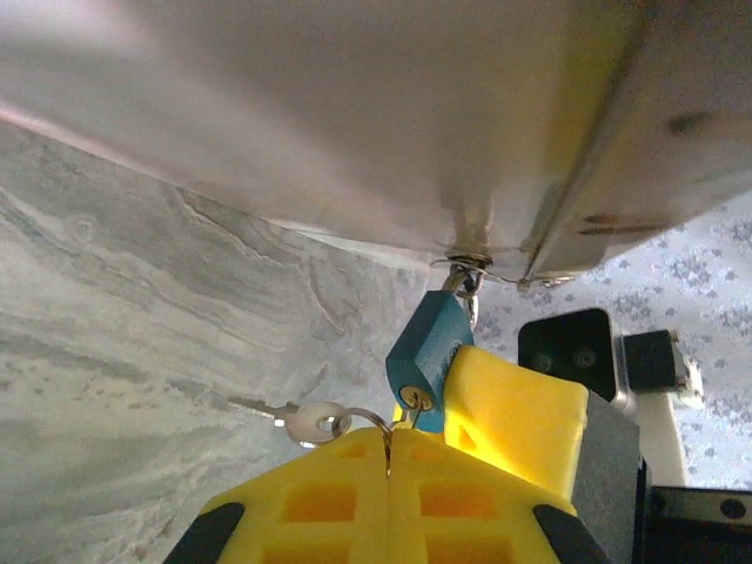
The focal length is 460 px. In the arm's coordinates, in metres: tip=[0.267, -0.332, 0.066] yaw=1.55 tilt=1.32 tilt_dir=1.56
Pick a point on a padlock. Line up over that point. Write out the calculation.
Padlock: pixel (418, 361)
Where the gripper would land: (182, 414)
Offset right in the image ≈ 0.018 m
Offset up in the image ≈ 0.012 m
Image right, in the arm's axes = (cos(yaw), sin(yaw)) = (cos(1.55), sin(1.55)) = (0.021, 1.000)
Image up, in the arm's axes = (-sin(yaw), cos(yaw)) = (-1.000, 0.021)
Move = offset right × image right + offset up × image up = 0.018 × (0.021, 1.000) + 0.012 × (-1.000, 0.021) = (-0.012, 0.018) m
Target = tip + move = (0.267, -0.332) + (-0.012, 0.018) = (0.255, -0.314) m
Length of the move = √((-0.012)² + 0.018²) = 0.022 m
Lined up before the move (within 0.02 m)? 0.022 ≥ 0.02, so no
